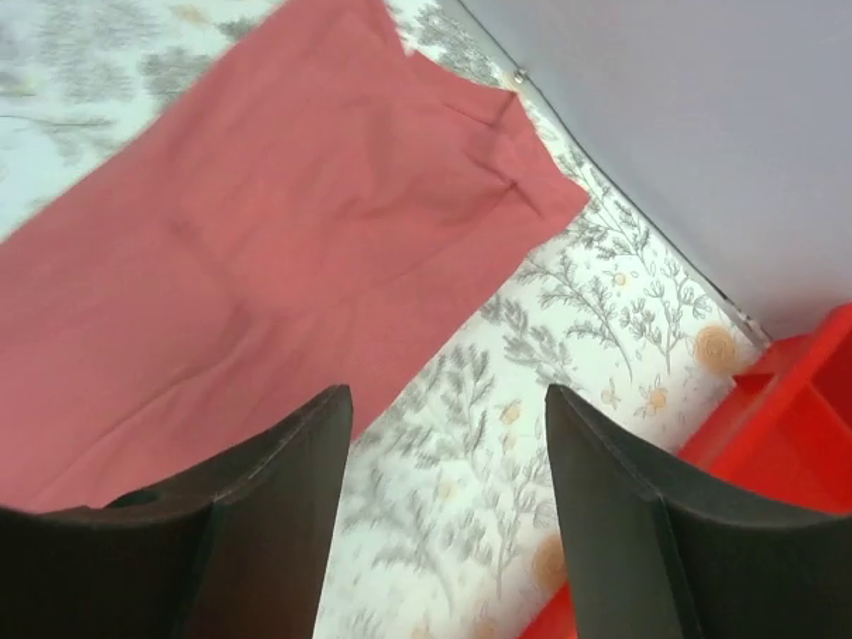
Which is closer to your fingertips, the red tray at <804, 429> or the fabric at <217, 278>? the fabric
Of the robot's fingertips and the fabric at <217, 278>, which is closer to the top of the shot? the fabric at <217, 278>
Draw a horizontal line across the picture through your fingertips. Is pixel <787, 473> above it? no
